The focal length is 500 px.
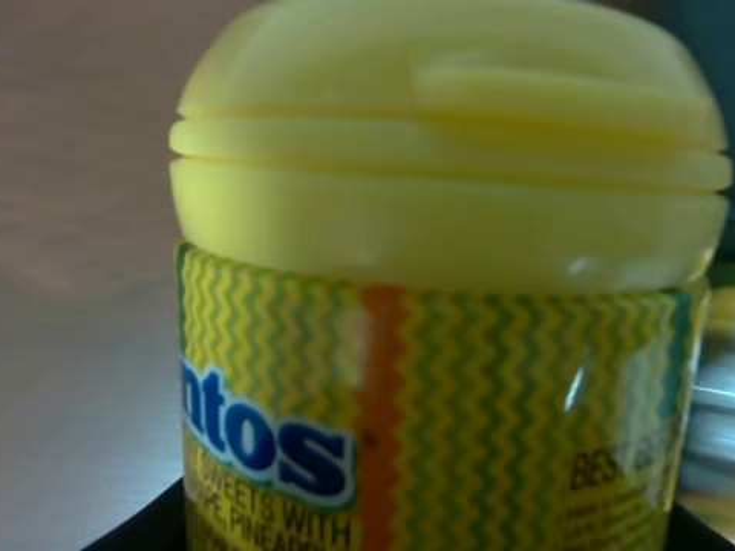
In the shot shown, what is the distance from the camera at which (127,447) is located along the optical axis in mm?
220

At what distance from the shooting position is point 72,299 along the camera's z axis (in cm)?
22.1

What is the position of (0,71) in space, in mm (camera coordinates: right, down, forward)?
(-155, -87, 224)

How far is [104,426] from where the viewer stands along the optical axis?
22.0 centimetres

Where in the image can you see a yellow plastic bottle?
[443, 306]

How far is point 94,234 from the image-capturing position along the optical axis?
0.222 m

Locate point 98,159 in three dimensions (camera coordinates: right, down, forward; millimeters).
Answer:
(-115, -50, 224)

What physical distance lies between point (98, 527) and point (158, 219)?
0.436 ft

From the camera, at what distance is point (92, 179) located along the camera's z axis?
0.223 meters

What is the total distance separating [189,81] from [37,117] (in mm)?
66

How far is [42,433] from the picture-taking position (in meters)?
0.219

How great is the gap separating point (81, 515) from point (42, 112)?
172 millimetres

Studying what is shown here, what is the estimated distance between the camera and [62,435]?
0.719ft

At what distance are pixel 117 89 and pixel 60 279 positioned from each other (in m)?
0.085

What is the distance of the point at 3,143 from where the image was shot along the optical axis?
0.222m

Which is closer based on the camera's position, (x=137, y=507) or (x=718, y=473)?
(x=718, y=473)

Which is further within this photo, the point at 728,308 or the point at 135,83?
the point at 135,83
